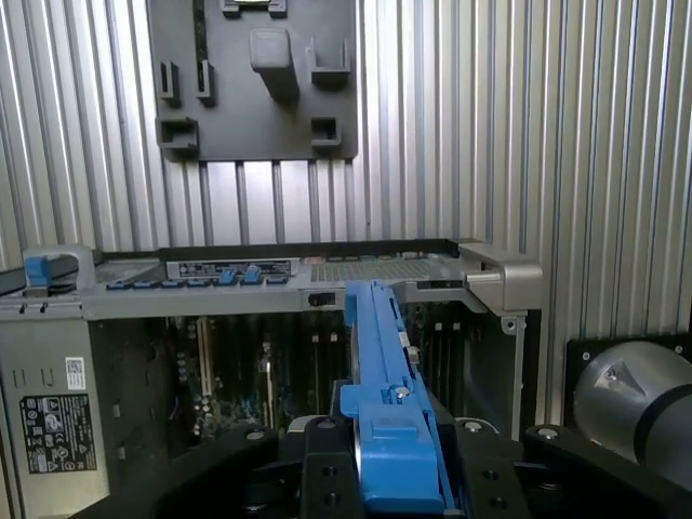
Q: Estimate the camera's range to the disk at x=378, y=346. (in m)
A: Roughly 0.167 meters from the viewpoint.
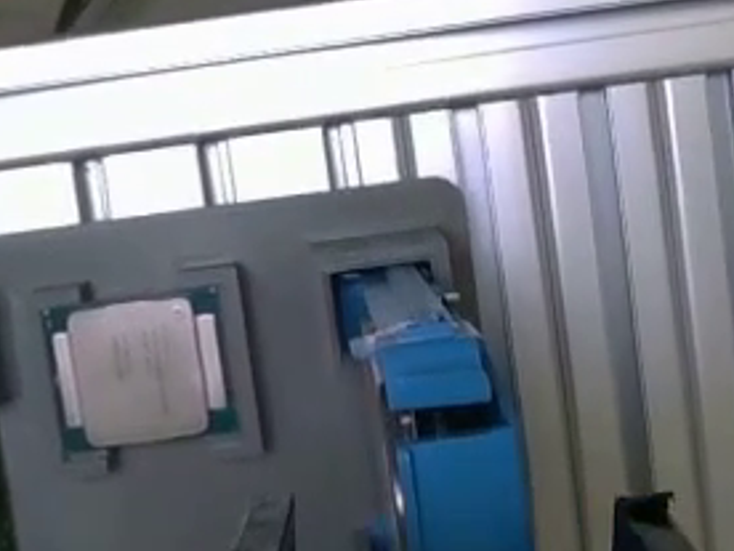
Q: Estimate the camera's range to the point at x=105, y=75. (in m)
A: Roughly 0.326 meters from the viewpoint.
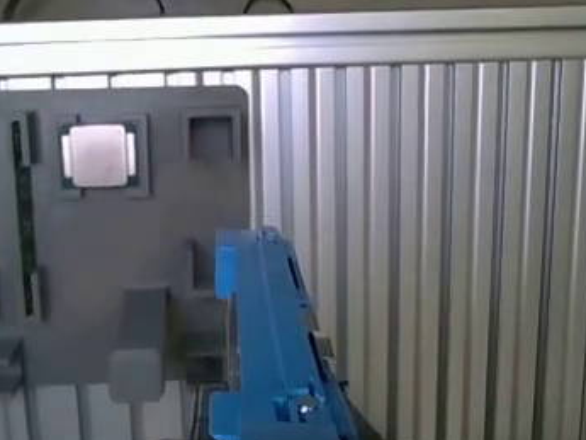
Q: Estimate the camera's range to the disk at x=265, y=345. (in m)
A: Roughly 0.160 meters from the viewpoint.
